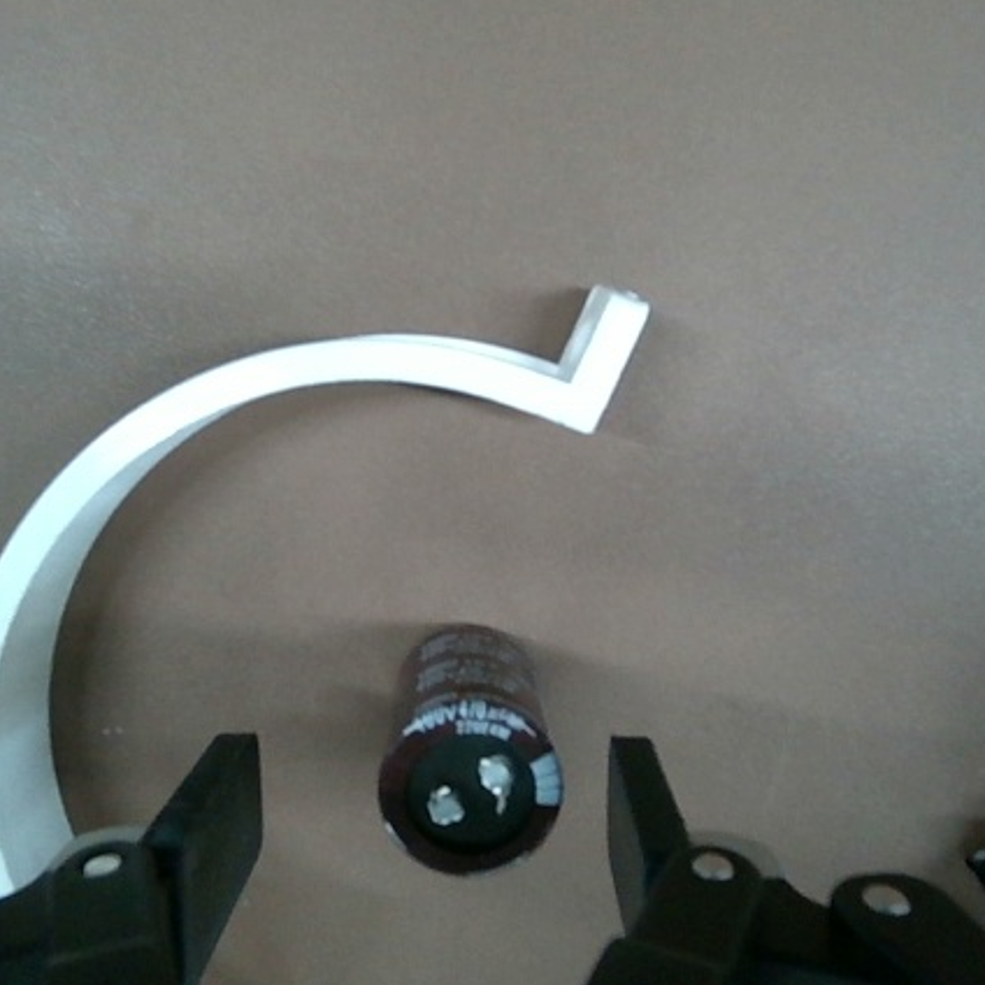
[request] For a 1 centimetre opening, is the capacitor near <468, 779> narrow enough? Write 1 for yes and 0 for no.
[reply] 0
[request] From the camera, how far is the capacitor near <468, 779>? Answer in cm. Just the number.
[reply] 14.1
